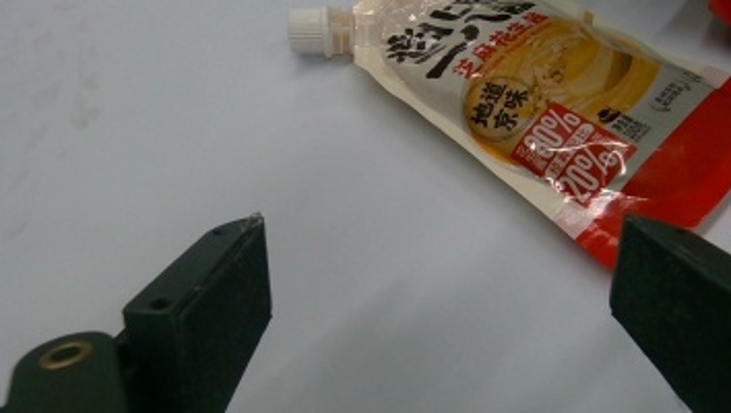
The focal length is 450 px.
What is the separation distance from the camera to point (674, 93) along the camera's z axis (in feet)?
0.446

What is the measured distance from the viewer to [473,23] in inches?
6.86

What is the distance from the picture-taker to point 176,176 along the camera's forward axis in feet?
0.580

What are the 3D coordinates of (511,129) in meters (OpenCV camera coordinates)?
(0.048, -0.025, 0.145)

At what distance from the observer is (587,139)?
135 millimetres

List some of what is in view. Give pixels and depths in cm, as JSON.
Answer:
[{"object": "pouch", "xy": [542, 102], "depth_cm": 14.4}]

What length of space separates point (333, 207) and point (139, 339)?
96 millimetres

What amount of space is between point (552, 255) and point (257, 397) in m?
0.097

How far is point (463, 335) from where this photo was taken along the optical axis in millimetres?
128

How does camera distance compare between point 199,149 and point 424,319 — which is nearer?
point 424,319

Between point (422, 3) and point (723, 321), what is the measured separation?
16.8cm

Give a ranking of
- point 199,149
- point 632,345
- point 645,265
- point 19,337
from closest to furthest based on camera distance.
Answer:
1. point 645,265
2. point 632,345
3. point 19,337
4. point 199,149

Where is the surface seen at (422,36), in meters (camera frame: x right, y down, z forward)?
(0.023, -0.068, 0.178)

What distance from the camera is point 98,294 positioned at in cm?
15.6

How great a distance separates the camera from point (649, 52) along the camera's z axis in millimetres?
158

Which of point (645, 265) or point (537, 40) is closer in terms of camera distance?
point (645, 265)

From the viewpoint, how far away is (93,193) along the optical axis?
17.9 cm

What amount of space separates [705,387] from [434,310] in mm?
73
